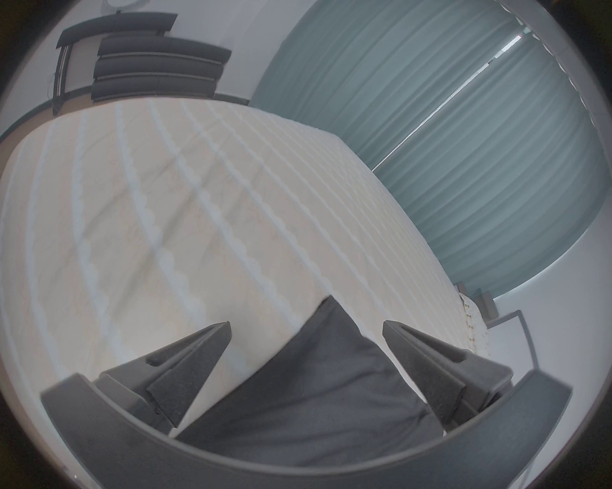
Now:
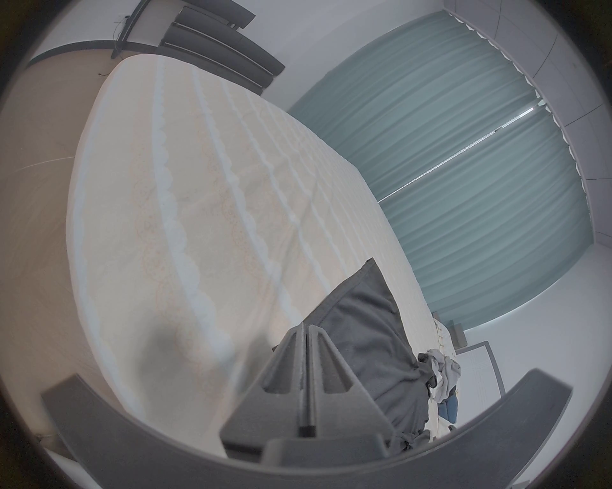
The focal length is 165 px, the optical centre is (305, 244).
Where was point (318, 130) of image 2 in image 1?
[289, 103]
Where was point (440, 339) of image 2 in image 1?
[468, 319]
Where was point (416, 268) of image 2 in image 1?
[432, 237]
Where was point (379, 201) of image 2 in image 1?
[374, 167]
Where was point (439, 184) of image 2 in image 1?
[442, 133]
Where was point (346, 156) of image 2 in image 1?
[327, 124]
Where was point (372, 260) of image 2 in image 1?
[330, 300]
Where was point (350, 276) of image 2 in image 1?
[251, 372]
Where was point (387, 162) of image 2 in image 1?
[375, 119]
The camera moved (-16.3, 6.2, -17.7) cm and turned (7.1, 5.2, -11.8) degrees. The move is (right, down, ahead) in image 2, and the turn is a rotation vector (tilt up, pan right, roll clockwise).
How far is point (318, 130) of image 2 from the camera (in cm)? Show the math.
Match in image 1: (289, 103)
Lens distortion: too large to triangulate
Estimated depth ~ 167.5 cm
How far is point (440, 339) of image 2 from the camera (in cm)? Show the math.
Match in image 1: (468, 319)
Lens distortion: too large to triangulate
Estimated depth ~ 93.3 cm
